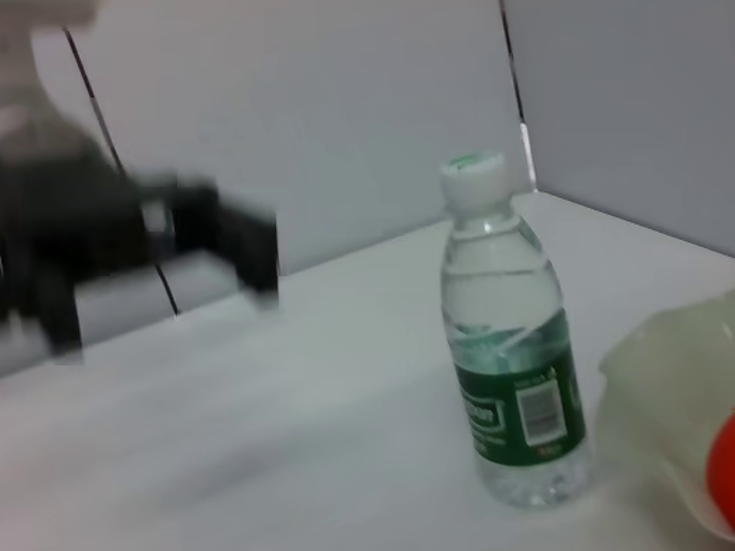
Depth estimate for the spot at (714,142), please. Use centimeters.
It's roughly 62.3 cm from the lens.
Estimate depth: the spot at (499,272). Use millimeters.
The spot at (499,272) sits about 390 mm away.
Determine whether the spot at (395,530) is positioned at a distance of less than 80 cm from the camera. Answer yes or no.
yes
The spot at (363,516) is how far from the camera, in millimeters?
It's 464 mm away.
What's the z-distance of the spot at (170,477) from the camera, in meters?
0.556 m.
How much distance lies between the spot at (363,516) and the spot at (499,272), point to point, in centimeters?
Looks like 16.6 cm.
